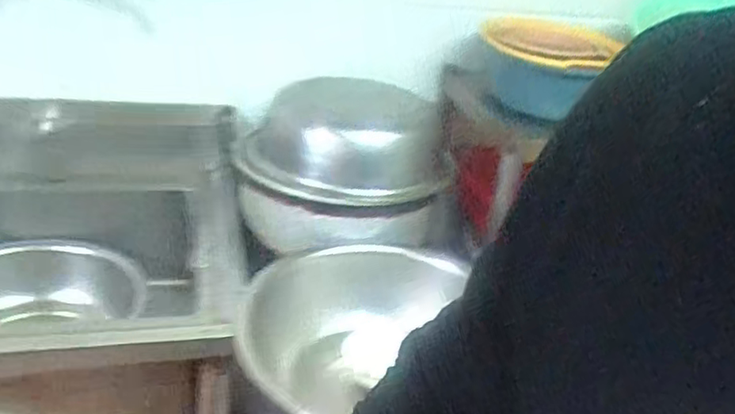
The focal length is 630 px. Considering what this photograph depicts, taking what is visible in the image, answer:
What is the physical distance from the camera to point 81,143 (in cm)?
116.9

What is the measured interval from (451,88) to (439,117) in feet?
0.224

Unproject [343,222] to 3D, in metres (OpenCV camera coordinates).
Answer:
(-0.041, 0.026, 1.063)

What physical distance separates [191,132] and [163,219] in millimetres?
179

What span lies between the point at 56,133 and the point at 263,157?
37.7 cm

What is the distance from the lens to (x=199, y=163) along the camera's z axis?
4.393ft

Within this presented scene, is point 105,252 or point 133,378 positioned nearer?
point 133,378

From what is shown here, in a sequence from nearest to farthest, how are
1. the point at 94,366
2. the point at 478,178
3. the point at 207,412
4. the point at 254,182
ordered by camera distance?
the point at 94,366 → the point at 207,412 → the point at 254,182 → the point at 478,178

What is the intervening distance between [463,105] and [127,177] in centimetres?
68.8

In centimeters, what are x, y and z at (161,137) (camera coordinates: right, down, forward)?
(-39.6, -13.3, 121.5)

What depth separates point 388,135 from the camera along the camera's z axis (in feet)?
3.655

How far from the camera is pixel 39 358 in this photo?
82.7 centimetres

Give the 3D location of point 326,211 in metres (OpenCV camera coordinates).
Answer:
(-0.068, 0.007, 1.049)

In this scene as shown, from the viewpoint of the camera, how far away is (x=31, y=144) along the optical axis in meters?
1.135

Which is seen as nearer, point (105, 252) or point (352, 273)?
point (352, 273)

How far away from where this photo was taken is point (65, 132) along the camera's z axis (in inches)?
44.68

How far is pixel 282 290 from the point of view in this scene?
1.058 meters

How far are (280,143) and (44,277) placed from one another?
0.537 metres

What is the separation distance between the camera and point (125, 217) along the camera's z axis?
3.917 ft

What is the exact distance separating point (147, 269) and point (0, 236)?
27.1 centimetres

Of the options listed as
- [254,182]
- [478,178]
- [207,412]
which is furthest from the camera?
[478,178]

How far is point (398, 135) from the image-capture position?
1.121 m

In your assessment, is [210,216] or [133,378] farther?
[210,216]
